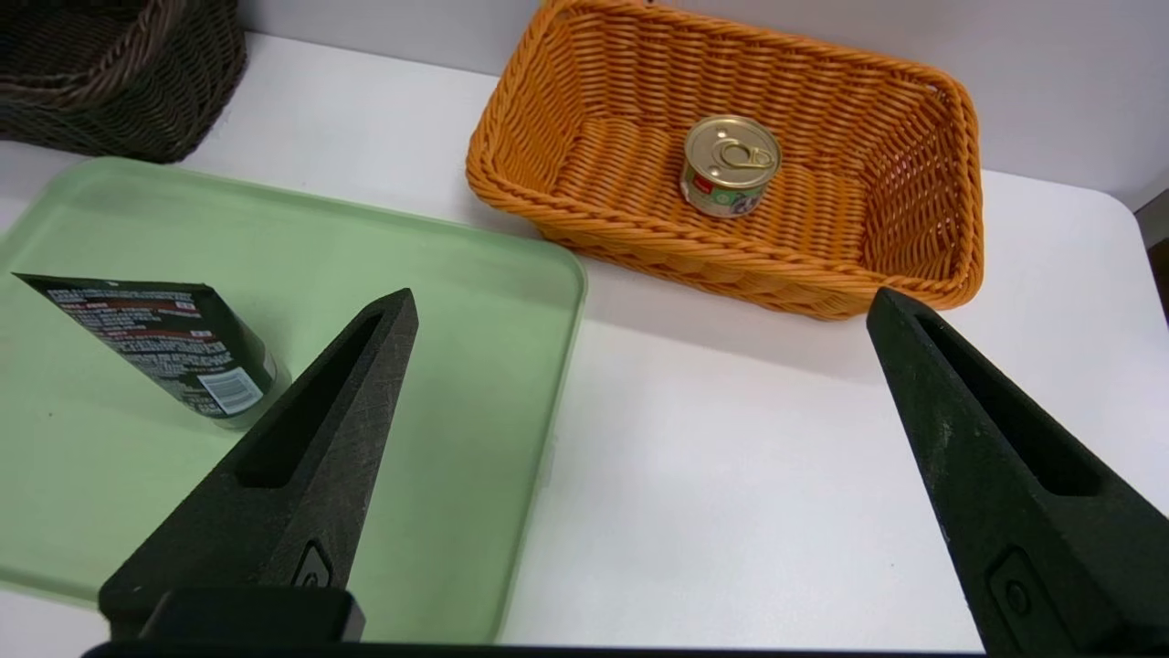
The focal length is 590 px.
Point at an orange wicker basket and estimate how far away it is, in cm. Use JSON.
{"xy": [626, 67], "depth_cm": 44.0}
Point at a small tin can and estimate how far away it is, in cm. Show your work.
Location: (732, 147)
Opposite edges: (723, 216), (738, 116)
Size in the image = sqrt((738 - 723)**2 + (216 - 116)**2) = 101 px
Actual size ~ 7.4 cm
Depth = focal length * actual size / size in the image = 590 * 7.4 / 101 = 43.2 cm
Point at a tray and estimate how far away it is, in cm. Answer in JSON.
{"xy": [107, 451], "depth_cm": 33.4}
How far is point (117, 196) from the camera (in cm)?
41.6
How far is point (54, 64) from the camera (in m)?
0.461
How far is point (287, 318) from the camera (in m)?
0.379
